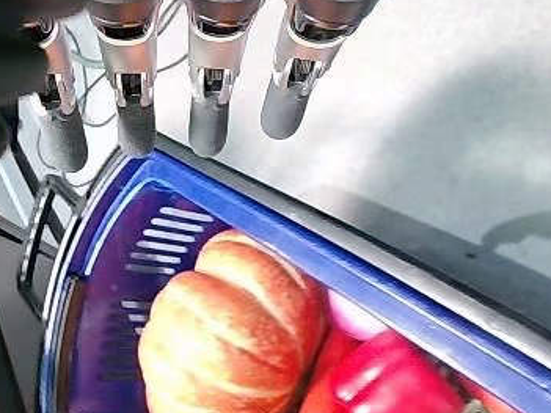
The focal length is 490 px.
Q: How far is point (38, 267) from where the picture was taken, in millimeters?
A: About 552 mm from the camera.
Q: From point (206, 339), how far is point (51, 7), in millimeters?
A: Approximately 394 mm.
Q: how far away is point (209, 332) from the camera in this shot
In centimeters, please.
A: About 43.2 cm.
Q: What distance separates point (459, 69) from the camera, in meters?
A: Roughly 0.748 m from the viewpoint.
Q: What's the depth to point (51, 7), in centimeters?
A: About 6.5 cm from the camera.
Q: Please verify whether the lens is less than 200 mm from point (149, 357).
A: no
